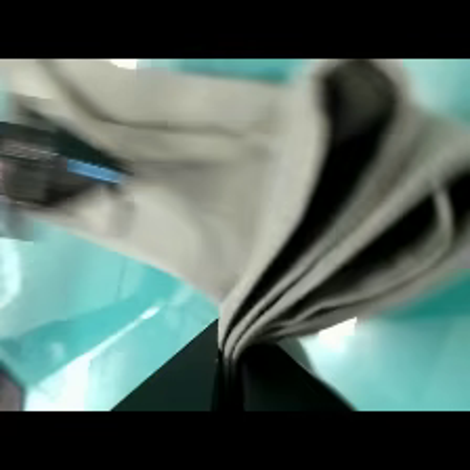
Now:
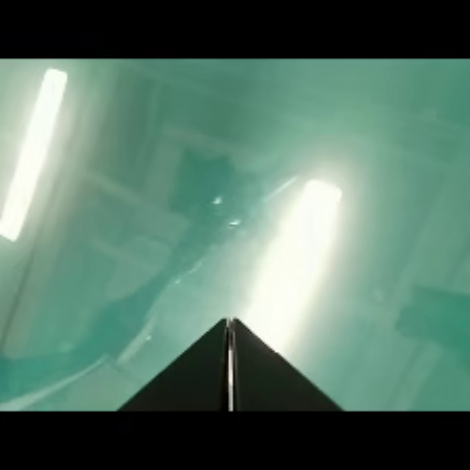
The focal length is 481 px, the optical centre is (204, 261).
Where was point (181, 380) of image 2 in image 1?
on the gripper
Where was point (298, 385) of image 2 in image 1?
on the gripper
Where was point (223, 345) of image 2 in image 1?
on the gripper
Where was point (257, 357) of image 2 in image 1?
on the gripper
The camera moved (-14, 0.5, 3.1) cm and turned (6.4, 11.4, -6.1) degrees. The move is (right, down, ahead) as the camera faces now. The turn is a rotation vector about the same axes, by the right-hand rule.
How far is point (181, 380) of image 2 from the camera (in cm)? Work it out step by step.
Match in image 1: it moves with the camera, so can't triangulate
Depth ≈ 11.7 cm
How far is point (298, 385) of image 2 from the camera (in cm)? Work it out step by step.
Match in image 1: it moves with the camera, so can't triangulate
Depth ≈ 11.4 cm
